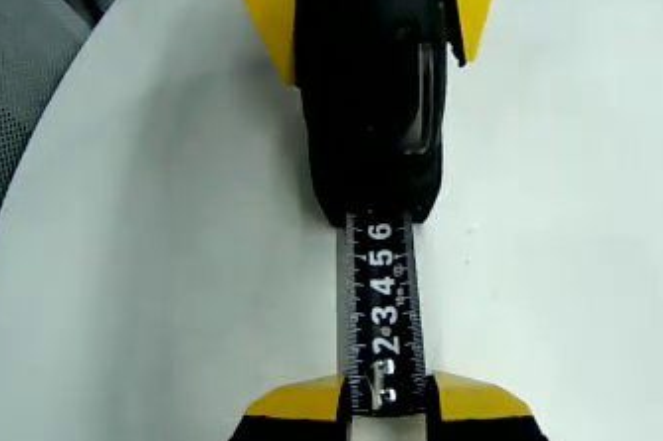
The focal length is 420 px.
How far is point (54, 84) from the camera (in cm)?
23.5
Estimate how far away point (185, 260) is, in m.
0.15
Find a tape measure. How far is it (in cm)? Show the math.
Position in the image: (380, 279)
Edges: (345, 315), (419, 313)
Span in the image = √((419 - 345)² + (315 - 313)²) = 74 px
True span ≈ 2.3 cm
Distance = focal length × true span / span in the image = 420 × 2.3 / 74 = 13.1 cm
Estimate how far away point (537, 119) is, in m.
0.19
